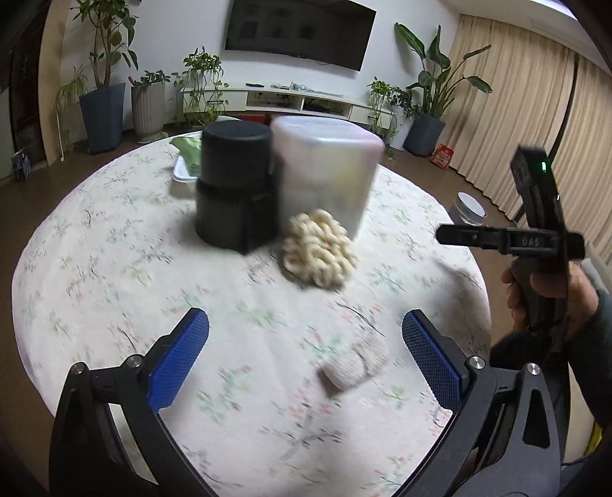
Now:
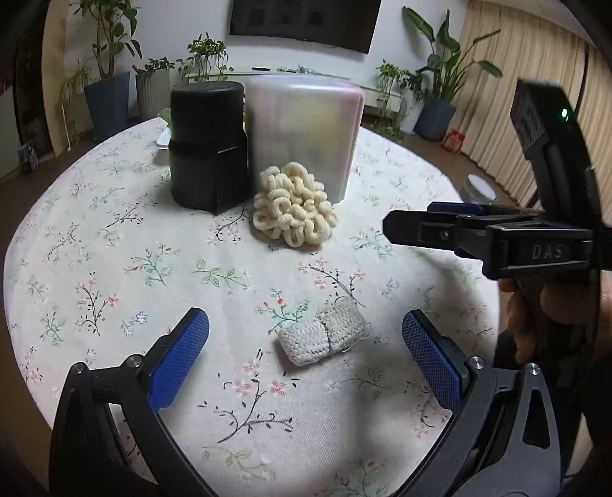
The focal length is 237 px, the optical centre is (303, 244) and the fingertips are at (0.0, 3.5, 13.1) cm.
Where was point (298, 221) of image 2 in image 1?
[327, 265]
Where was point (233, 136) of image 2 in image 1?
[262, 182]
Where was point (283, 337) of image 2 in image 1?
[328, 367]
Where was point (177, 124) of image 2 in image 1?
[208, 168]
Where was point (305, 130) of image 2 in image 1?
[331, 180]
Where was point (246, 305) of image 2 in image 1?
[289, 342]
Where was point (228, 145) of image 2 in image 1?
[258, 190]
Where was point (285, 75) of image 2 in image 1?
[309, 121]
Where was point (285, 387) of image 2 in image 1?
[331, 408]
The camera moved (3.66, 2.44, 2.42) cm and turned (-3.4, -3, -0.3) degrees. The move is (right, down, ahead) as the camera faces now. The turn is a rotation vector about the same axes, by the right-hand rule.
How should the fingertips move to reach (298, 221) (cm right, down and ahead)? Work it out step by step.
Same point in image 1: (327, 265)
Lens distortion: small
With the camera's turn undone = (327, 265) rotated by (3.4, 3, 0.3) degrees = (339, 251)
Shift in x = 339 - 298 = 41 px
Pixels from centre = 339 - 303 = 36 px
Depth = (focal length · move right - pixels from centre · move ahead) / shift = (237 · 3.66 - 36 · 2.42) / 41 = (867.42 - 87.12) / 41 = 780.3 / 41 = 19.0 cm
Right of the camera = (x - centre x) · depth / focal length = (298 - 303) · 19.0 / 237 = -0.4 cm
Down from the camera = (y - centre y) · depth / focal length = (221 - 244) · 19.0 / 237 = -1.8 cm
Offset = (right, down, depth) - fingertips = (-0.4, -1.8, 19.0) - (0.0, 3.5, 13.1) = (-0.4, -5.3, 5.9) cm
Between the fingers? no
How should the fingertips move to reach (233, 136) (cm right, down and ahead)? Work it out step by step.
Same point in image 1: (262, 182)
Lens distortion: too large to triangulate
Depth ≈ 18.8 cm
Right of the camera ≈ -6.2 cm
Down from the camera ≈ -9.6 cm
Offset = (right, down, depth) - fingertips = (-6.2, -9.6, 18.8) - (0.0, 3.5, 13.1) = (-6.2, -13.1, 5.7) cm
Between the fingers? no
